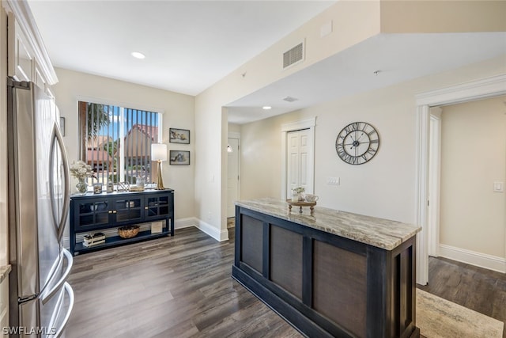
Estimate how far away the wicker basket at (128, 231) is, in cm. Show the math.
Edge pixels: (117, 233), (139, 230)
Physical size ≈ 39.9 cm
Apparent size = √((139 - 117)² + (233 - 230)²) = 22 px
Focal length ≈ 210 px
Depth = focal length × physical size / apparent size = 210 × 39.9 / 22 = 380.9 cm
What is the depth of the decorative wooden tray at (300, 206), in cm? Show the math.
Edge pixels: (286, 202), (316, 203)
Physical size ≈ 29.8 cm
Apparent size = √((316 - 286)² + (203 - 202)²) = 30 px
Depth = focal length × physical size / apparent size = 210 × 29.8 / 30 = 208.6 cm
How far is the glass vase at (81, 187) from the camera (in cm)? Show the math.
Edge pixels: (82, 178), (82, 193)
Physical size ≈ 24.5 cm
Apparent size = 193 - 178 = 15 px
Depth = focal length × physical size / apparent size = 210 × 24.5 / 15 = 343.0 cm
